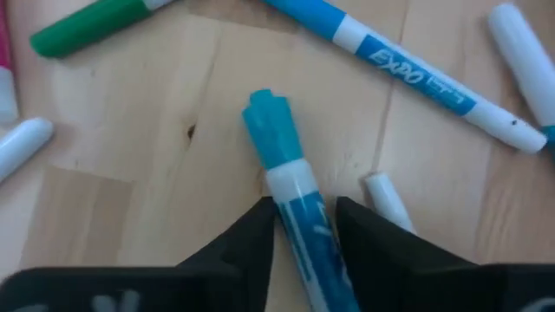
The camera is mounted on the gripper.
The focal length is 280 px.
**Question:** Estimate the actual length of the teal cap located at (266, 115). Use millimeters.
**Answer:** Looks like 28 millimeters.

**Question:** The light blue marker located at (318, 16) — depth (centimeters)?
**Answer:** 10.7 centimeters from the camera.

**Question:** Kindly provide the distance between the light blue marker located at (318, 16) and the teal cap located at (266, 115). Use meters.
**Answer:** Approximately 0.044 meters.

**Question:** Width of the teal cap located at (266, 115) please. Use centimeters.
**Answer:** Approximately 1.7 centimeters.

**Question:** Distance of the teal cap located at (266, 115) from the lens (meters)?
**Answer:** 0.101 meters.

